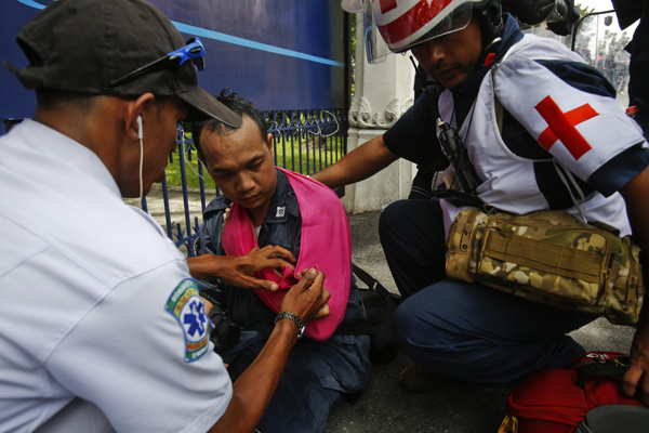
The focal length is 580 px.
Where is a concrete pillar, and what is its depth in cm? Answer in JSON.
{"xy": [375, 120], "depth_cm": 287.9}
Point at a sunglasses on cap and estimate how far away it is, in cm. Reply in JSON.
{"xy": [168, 61], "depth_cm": 78.9}
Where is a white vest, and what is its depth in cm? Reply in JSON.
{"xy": [547, 128], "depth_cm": 101.0}
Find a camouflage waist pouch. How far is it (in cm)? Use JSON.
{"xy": [550, 261], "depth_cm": 101.2}
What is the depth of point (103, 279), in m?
0.64
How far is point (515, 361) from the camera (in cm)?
114.0
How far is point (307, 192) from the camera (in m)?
1.29
